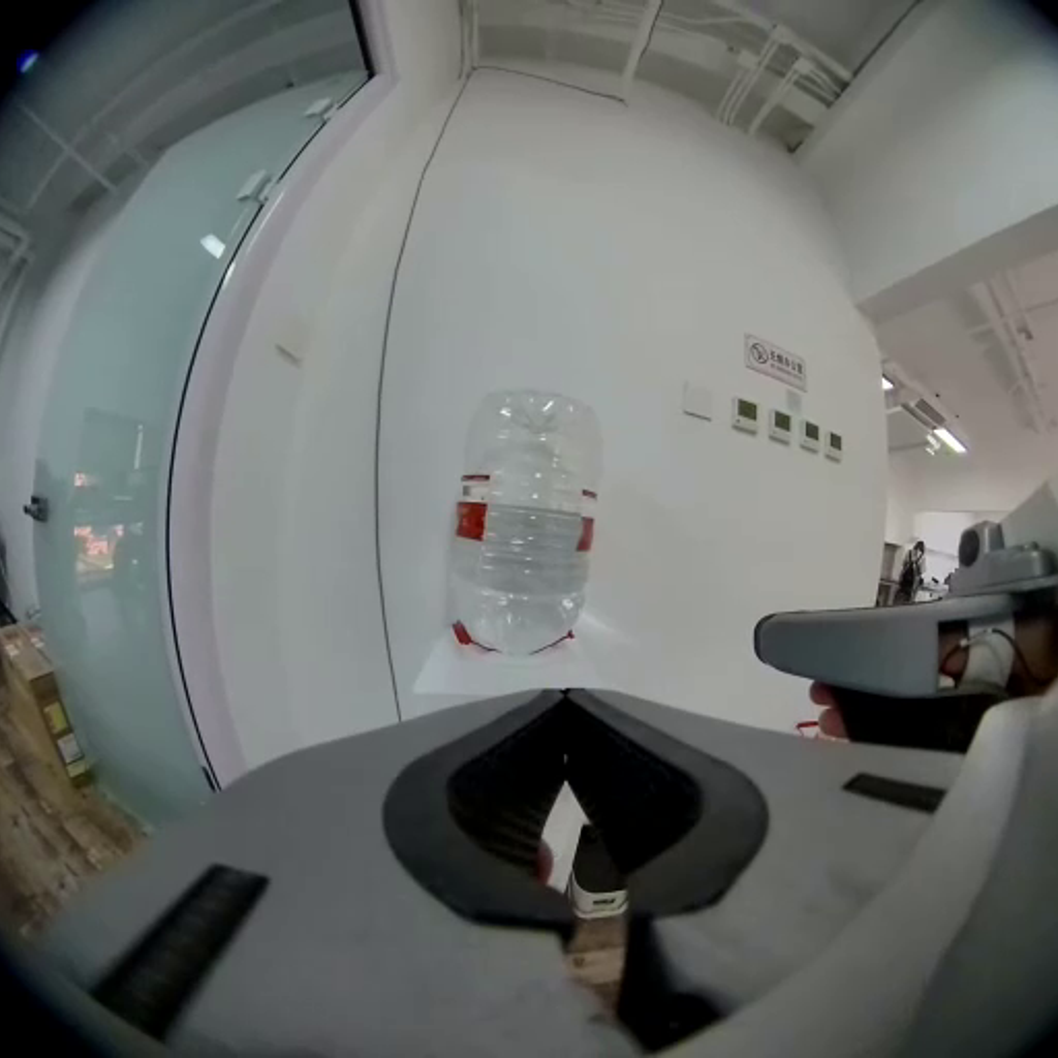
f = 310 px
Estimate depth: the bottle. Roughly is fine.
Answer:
465 mm
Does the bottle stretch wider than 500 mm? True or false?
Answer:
false
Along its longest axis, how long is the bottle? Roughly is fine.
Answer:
446 mm
